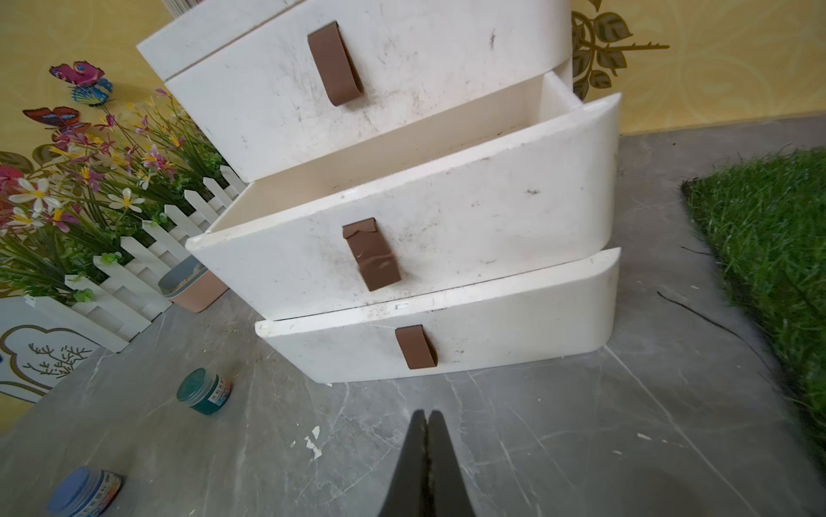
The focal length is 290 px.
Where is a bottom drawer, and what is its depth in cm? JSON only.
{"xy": [537, 315], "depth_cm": 18.4}
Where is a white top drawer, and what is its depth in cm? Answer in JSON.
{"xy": [434, 52], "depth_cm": 16.7}
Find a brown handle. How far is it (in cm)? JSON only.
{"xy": [414, 343], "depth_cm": 19.2}
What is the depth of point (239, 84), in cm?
17.8
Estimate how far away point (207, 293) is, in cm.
41.8
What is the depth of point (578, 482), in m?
0.164
